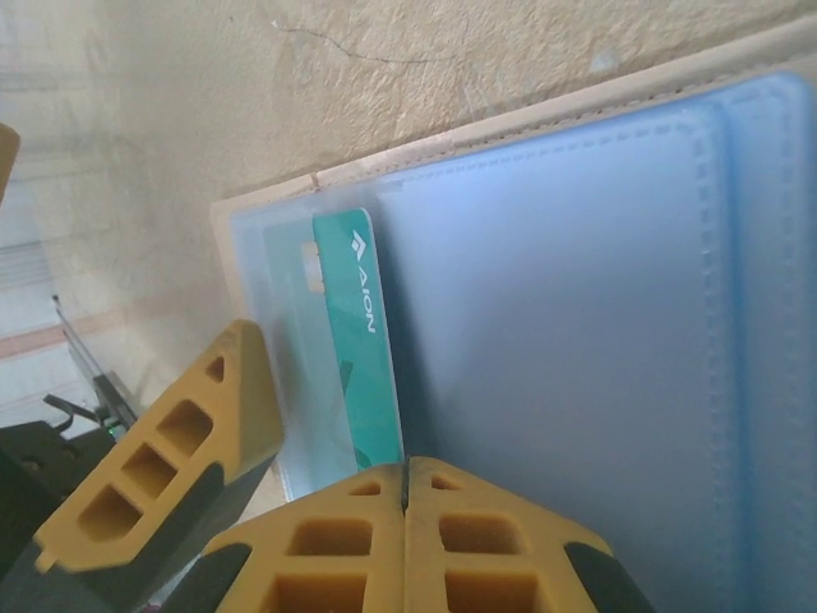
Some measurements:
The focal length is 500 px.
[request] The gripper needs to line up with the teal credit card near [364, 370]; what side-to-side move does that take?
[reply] Probably 1.0 centimetres to the left.
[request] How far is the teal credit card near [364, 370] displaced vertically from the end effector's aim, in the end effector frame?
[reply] Moving 1.3 centimetres up aligns it.
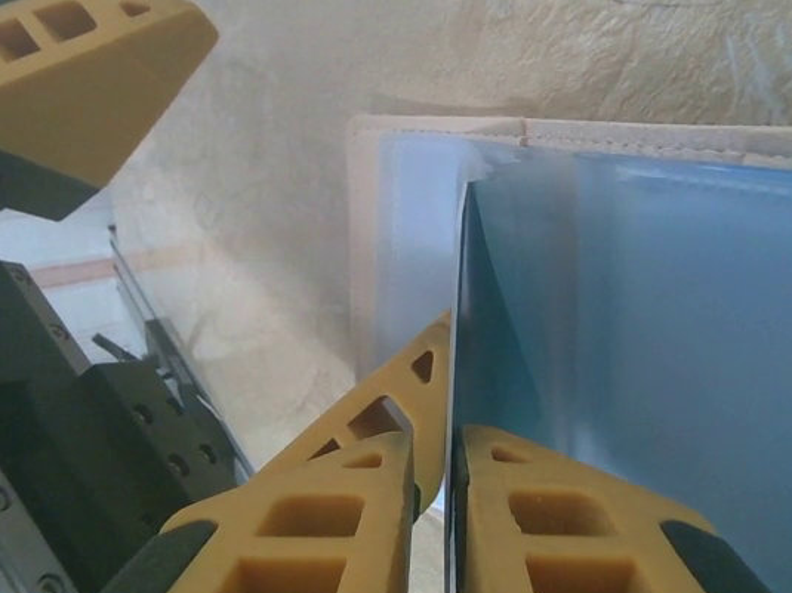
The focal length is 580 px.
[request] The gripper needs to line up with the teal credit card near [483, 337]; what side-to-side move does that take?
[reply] Probably 0.9 centimetres to the right.
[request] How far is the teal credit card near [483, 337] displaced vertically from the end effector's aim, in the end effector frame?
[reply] Moving 0.1 centimetres up aligns it.
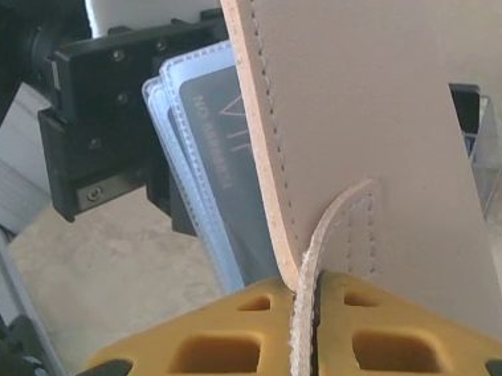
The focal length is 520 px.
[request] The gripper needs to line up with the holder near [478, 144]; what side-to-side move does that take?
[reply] Probably 12.4 centimetres to the right.
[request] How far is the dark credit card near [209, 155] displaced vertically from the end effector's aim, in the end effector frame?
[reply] Moving 0.5 centimetres up aligns it.
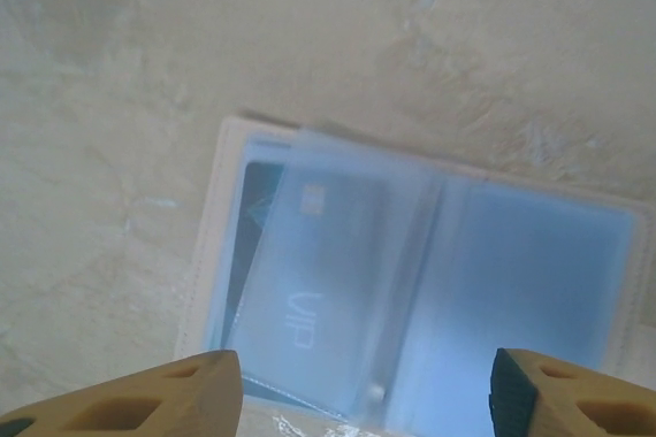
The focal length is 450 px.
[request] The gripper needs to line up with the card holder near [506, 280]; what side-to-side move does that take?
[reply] Probably 4.9 centimetres to the right.
